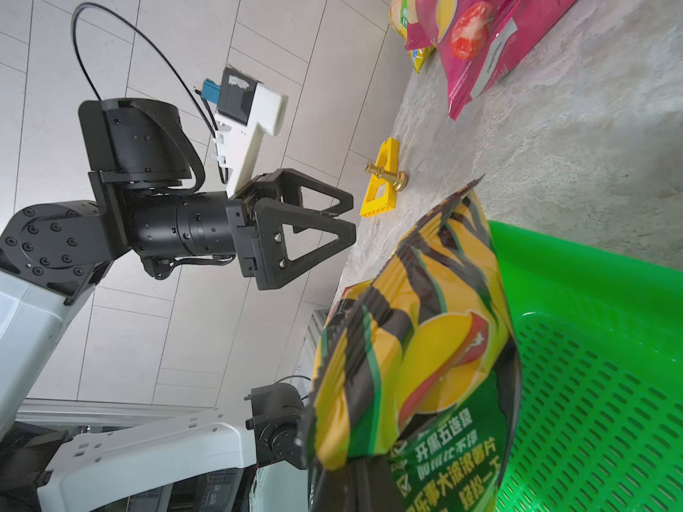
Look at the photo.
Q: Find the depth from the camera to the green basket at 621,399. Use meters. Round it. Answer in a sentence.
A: The green basket at 621,399 lies at roughly 0.16 m from the camera.
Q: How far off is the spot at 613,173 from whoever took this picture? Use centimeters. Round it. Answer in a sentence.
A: Relative to the camera, the spot at 613,173 sits at a depth of 21 cm.
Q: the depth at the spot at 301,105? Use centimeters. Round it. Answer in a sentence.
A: Looking through the camera, the spot at 301,105 is about 58 cm away.
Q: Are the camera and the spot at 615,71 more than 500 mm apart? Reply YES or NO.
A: NO
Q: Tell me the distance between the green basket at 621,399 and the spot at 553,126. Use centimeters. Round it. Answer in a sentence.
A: Going straight from the green basket at 621,399 to the spot at 553,126 covers 22 cm.
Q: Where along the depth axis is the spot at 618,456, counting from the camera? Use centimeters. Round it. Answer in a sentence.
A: Measured from the camera, the spot at 618,456 is 15 cm away.
